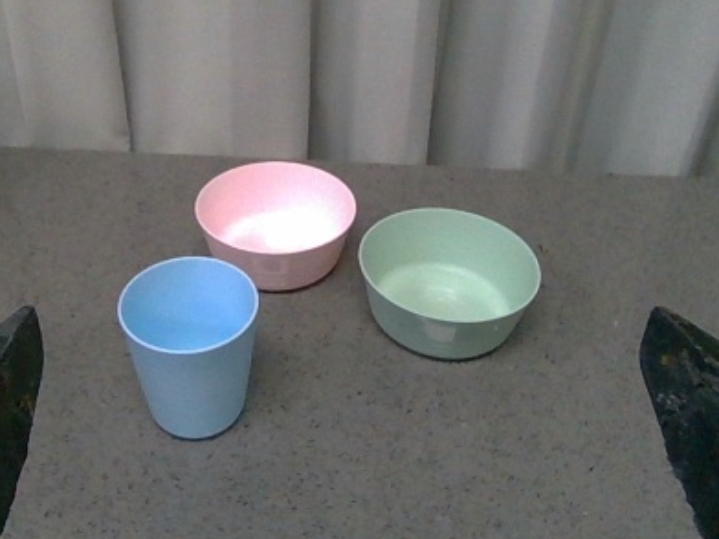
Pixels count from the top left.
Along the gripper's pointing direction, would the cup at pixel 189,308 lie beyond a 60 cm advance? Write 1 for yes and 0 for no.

0

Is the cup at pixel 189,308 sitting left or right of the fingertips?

left

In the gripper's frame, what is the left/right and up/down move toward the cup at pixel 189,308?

left 5.6 cm / down 23.1 cm

